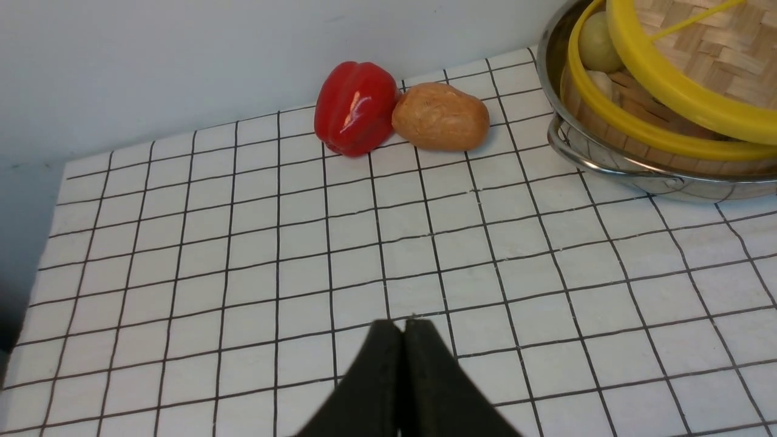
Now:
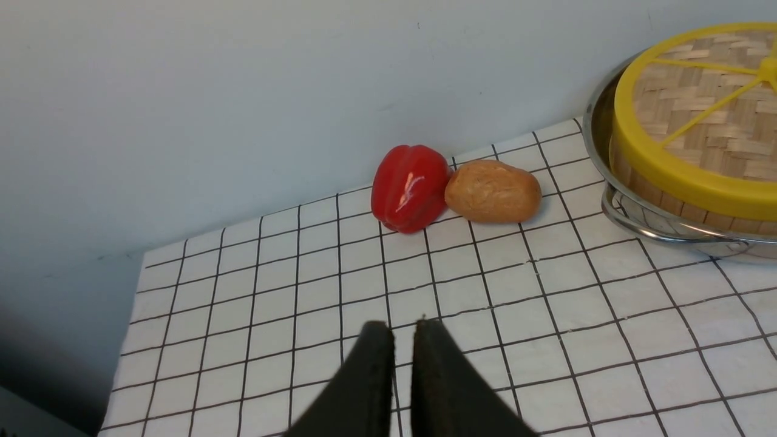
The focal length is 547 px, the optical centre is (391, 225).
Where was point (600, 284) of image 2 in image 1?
[538, 215]
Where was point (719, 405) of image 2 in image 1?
[640, 333]
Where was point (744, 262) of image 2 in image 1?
[678, 200]
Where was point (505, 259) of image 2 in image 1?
[449, 187]
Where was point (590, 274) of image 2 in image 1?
[531, 205]
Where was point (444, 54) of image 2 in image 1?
out of view
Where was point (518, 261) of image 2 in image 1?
[461, 190]
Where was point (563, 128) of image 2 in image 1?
[516, 56]
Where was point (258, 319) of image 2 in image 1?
[190, 238]
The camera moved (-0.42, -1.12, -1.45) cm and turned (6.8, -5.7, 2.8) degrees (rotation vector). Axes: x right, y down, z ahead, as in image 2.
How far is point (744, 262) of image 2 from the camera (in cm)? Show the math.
Same point in image 1: (678, 200)
Lens distortion: small
Without the rotation = (678, 200) rotated by (-6.8, 5.7, -2.8) degrees = (751, 249)
Parallax in y = 249 - 262 = -13 px
Pixels from centre = 249 - 225 = 24 px
Depth = (focal length * move down - pixels from centre * move ahead) / parallax = (547 * (-1.12) - 24 * (-1.45)) / (-13) = (-612.64 - (-34.8)) / (-13) = -577.84 / (-13) = 44.4 cm
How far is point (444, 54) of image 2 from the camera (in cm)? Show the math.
Same point in image 1: out of view, so can't triangulate
Depth ~ 54.2 cm
